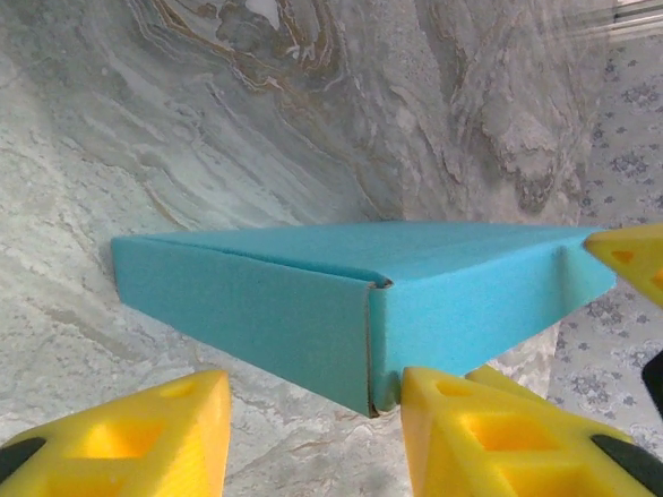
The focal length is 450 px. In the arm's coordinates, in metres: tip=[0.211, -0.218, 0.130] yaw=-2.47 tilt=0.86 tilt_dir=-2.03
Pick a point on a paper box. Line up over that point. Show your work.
Paper box: at (312, 305)
Spot straight below the gripper: (97, 291)
Error right in the image ≈ 0.004 m
Error up in the image ≈ 0.017 m (as if seen from straight overhead; perspective puts the point's pixel below the landing spot)
Image right, in the arm's axes = (cos(yaw), sin(yaw)) = (cos(-2.47), sin(-2.47)) = (-0.783, -0.622)
Image up, in the arm's axes = (-sin(yaw), cos(yaw)) = (0.622, -0.783)
Move = error right × image right + error up × image up = 0.004 × (-0.783, -0.622) + 0.017 × (0.622, -0.783) = (0.007, -0.016) m
Target = tip + move = (0.211, -0.218) + (0.007, -0.016) = (0.218, -0.234) m
Distance to move = √(0.007² + (-0.016)²) = 0.017 m
Lined up before the move (within 0.02 m)? 0.017 < 0.02, so yes
